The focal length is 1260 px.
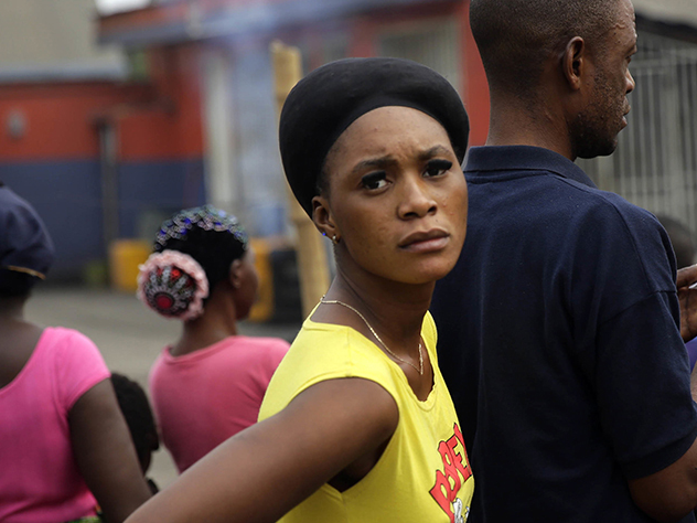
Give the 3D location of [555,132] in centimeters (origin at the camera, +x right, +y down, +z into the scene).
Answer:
(34, -21, 206)

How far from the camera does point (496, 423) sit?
199 cm

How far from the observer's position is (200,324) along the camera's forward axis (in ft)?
12.0

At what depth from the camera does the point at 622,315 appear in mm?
1843

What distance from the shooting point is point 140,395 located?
12.3 feet

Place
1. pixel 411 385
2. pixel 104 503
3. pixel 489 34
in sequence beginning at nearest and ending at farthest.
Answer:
pixel 411 385 → pixel 489 34 → pixel 104 503

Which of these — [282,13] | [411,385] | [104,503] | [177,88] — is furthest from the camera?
[177,88]

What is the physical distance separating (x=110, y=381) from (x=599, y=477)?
1.56m

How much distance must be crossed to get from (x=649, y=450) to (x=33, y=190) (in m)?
19.5

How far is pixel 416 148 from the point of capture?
1716 mm

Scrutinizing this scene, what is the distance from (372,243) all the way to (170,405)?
2.01 metres

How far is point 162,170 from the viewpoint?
19.8 metres

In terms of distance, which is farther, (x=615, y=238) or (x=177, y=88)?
(x=177, y=88)

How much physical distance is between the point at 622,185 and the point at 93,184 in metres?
10.4

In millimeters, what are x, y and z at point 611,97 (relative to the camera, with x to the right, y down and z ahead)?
(429, -268, 2041)

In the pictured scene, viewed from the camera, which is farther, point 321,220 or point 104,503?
point 104,503

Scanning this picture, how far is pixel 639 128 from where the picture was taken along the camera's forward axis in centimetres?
1299

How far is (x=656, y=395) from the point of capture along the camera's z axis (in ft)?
5.99

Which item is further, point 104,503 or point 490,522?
point 104,503

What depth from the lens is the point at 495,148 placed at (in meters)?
2.08

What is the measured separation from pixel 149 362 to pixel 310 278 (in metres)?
7.03

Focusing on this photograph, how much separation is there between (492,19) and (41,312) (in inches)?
587

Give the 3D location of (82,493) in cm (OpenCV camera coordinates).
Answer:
(-64, 56, 310)
